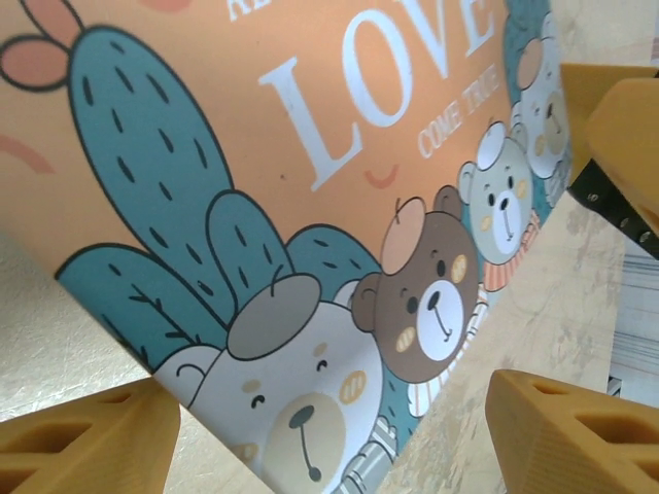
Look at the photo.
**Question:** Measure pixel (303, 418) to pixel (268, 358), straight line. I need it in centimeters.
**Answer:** 1.8

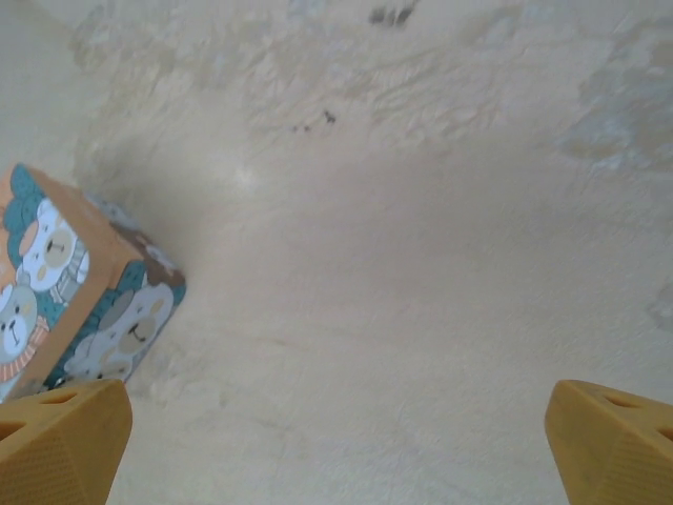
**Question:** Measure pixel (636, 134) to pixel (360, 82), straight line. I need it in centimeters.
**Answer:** 14.9

